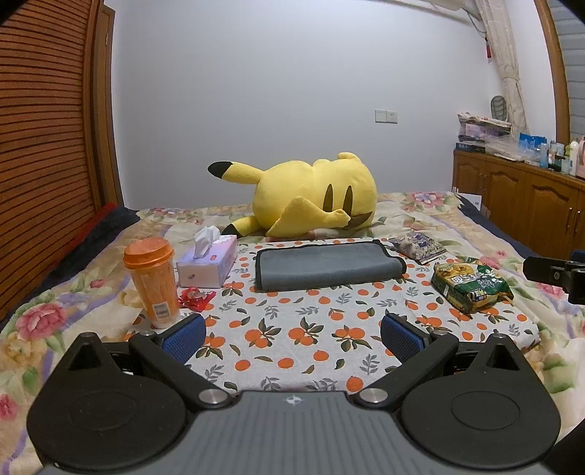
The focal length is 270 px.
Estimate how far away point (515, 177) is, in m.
1.136
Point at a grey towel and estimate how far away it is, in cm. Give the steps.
Pixel: (325, 267)
Edges: (255, 272), (401, 258)
Apparent size = sqrt((401 - 255)^2 + (272 - 258)^2) = 147 px
True size: about 30.2 cm
Depth = focal length * true size / apparent size = 270 * 30.2 / 147 = 55.5 cm
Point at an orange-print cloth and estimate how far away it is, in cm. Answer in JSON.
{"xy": [304, 325], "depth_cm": 40.8}
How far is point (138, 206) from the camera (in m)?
1.802
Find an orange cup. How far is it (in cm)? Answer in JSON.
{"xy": [152, 281], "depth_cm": 35.9}
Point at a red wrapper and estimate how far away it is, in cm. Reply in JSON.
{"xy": [196, 298], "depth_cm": 45.9}
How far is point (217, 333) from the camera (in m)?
0.389
